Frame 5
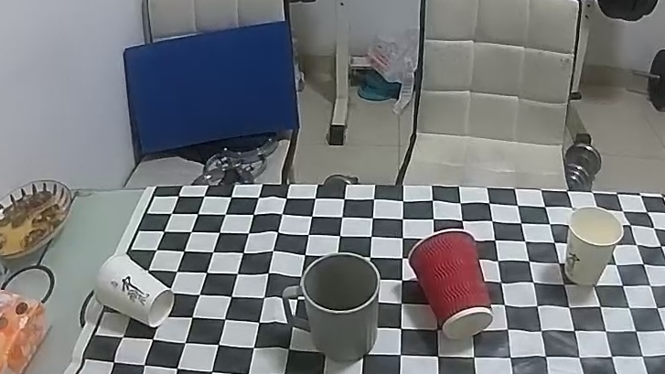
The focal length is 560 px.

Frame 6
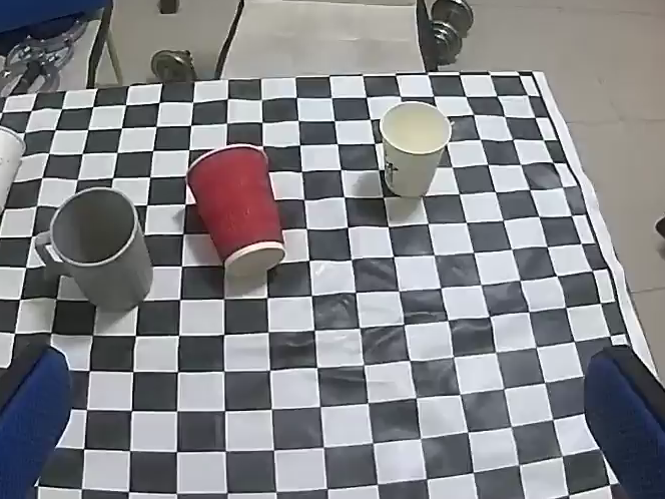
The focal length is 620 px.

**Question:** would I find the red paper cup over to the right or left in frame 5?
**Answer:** Right

